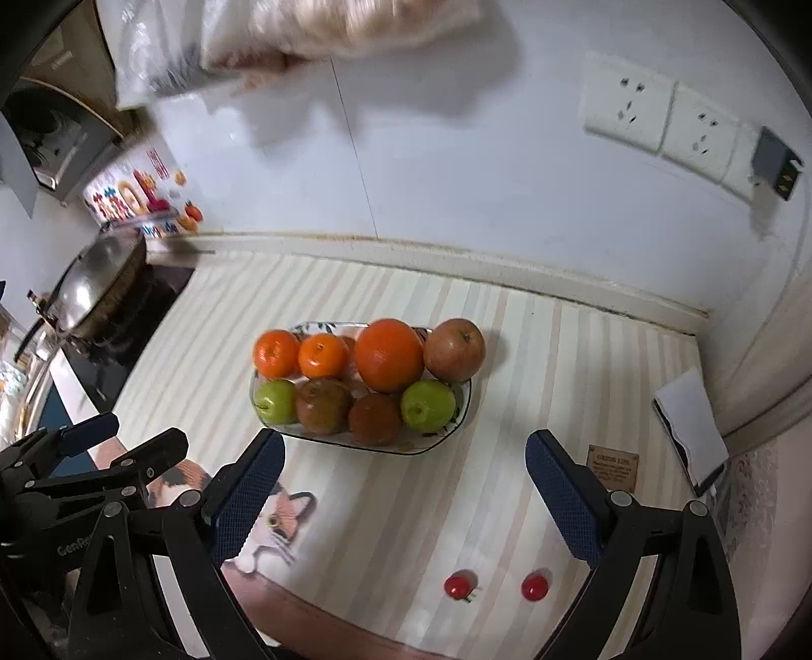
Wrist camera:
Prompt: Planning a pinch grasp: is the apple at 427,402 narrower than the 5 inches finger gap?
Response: yes

